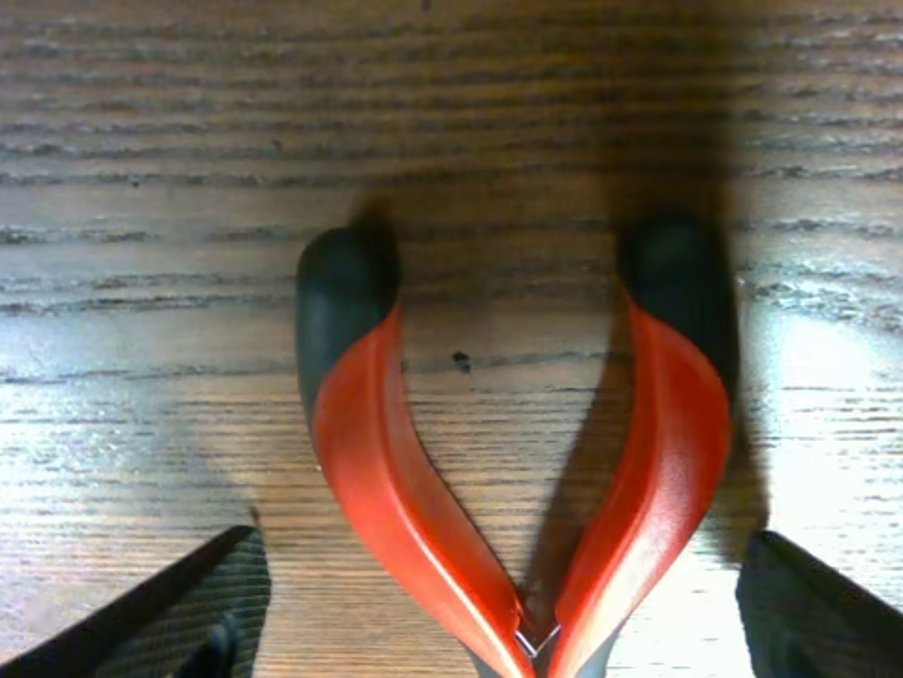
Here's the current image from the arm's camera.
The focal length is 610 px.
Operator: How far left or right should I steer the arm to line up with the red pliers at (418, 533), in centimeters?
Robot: 1.1 centimeters left, roughly.
